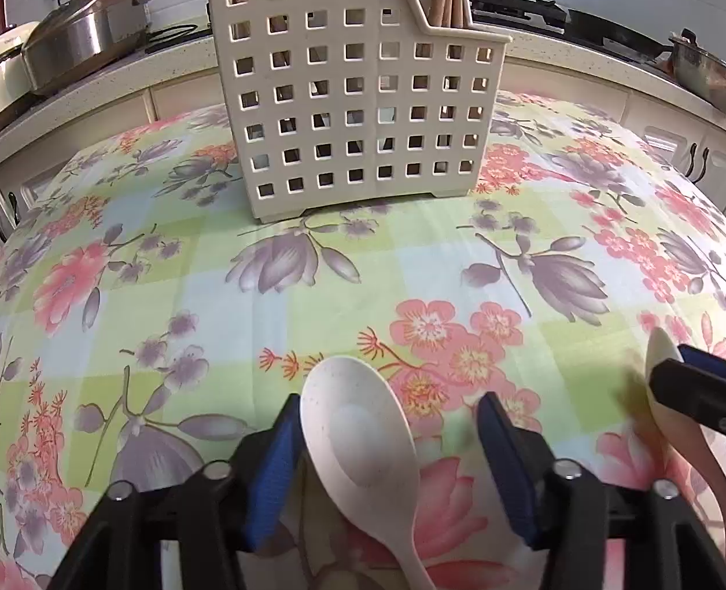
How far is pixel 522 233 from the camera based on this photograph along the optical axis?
0.20 metres

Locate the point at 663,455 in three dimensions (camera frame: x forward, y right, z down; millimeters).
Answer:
(102, 130, 69)

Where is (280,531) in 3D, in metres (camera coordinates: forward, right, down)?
(0.100, -0.030, 0.079)

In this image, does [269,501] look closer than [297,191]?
Yes

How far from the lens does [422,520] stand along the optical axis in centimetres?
10.1

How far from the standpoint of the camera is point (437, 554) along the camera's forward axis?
0.09 metres

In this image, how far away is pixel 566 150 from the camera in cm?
28.8

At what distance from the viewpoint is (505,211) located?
212mm

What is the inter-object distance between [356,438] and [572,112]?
1.655 feet

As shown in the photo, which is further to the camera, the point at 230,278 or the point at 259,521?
the point at 230,278

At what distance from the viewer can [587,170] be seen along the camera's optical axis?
0.26 m

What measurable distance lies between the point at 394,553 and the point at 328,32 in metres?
0.21

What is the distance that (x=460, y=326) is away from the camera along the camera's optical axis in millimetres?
153

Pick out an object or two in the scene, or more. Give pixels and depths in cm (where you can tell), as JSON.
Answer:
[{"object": "floral tablecloth", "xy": [394, 278], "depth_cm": 17.4}, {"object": "rice cooker", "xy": [85, 32]}, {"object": "cream perforated utensil basket", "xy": [357, 87], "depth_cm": 15.7}, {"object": "white spoon", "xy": [363, 446], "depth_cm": 10.9}, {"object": "steel bowl", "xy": [712, 76]}, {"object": "kitchen counter", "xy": [596, 59], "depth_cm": 35.1}]

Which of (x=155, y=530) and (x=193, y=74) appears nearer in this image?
(x=155, y=530)

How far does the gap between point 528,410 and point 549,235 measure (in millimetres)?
120

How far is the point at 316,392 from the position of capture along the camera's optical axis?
0.356 feet

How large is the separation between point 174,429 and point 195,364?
31 mm
